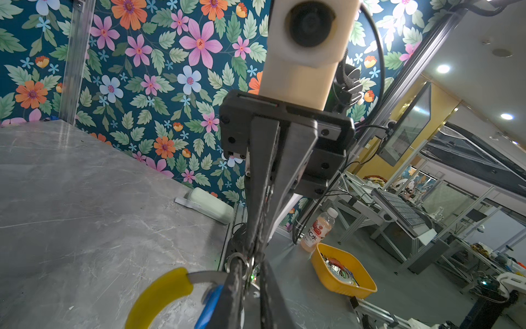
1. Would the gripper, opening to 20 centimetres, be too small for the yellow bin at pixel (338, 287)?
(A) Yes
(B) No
(A) Yes
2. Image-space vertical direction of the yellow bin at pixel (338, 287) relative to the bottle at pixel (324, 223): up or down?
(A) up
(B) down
(B) down
